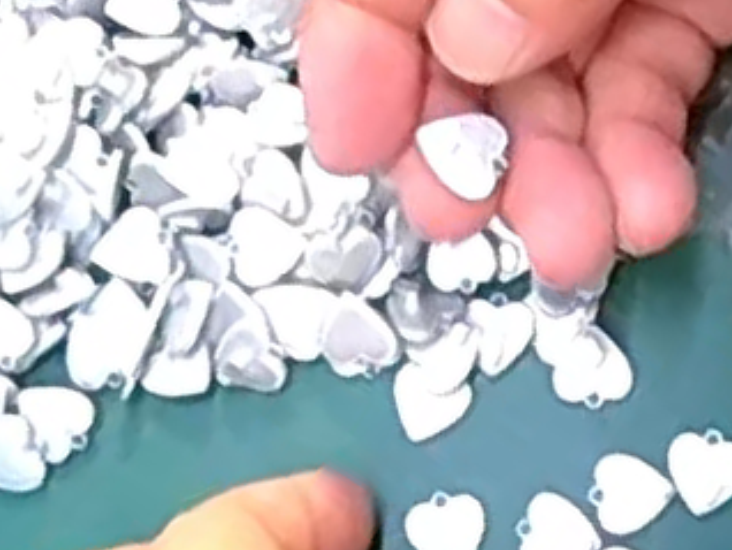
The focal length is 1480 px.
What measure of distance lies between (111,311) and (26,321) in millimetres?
14

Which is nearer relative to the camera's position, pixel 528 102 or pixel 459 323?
pixel 528 102

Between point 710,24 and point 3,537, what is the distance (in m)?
0.138

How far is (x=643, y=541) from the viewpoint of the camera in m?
0.226

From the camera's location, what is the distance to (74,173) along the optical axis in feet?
0.810

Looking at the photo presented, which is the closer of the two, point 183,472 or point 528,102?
point 528,102

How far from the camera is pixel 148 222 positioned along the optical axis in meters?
0.245

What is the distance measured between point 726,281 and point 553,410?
35mm

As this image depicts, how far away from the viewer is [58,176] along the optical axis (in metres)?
0.244

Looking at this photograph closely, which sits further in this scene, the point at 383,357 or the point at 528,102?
the point at 383,357

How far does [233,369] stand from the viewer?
0.239m

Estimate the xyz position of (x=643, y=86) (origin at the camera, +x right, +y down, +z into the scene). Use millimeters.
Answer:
(41, -28, 215)

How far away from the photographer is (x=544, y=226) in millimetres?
204

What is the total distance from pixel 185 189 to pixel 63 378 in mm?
37

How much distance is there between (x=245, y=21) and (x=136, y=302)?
1.96 inches

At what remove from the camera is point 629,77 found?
21.5cm

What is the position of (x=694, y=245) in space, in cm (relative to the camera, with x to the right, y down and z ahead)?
(5.3, -0.5, 23.7)

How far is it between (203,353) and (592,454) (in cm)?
6.5

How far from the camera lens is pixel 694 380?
0.759ft

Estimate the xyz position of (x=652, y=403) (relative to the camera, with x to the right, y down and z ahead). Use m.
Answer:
(0.045, 0.020, 0.231)

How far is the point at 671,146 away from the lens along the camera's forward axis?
0.209m
